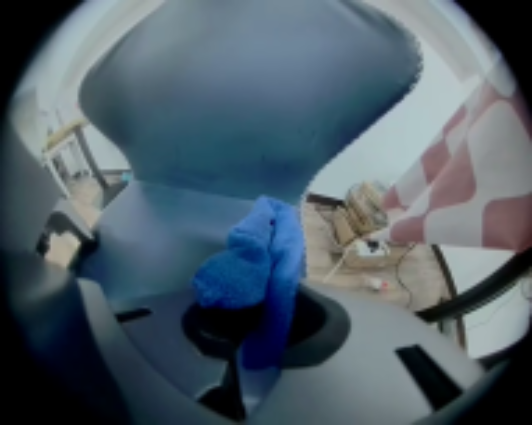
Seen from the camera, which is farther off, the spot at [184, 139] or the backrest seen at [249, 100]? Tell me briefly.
The more distant is the spot at [184, 139].
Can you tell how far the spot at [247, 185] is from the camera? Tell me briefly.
17.7 centimeters from the camera.
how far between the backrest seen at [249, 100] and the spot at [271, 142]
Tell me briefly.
5.3 centimeters or so.
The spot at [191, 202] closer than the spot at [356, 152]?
Yes
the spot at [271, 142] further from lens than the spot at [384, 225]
No
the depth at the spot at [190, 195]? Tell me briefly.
Estimated at 18.8 centimeters.
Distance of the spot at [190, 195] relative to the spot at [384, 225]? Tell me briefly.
Close to 83.8 centimeters.
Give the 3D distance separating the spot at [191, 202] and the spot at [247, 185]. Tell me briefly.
About 9.3 centimeters apart.
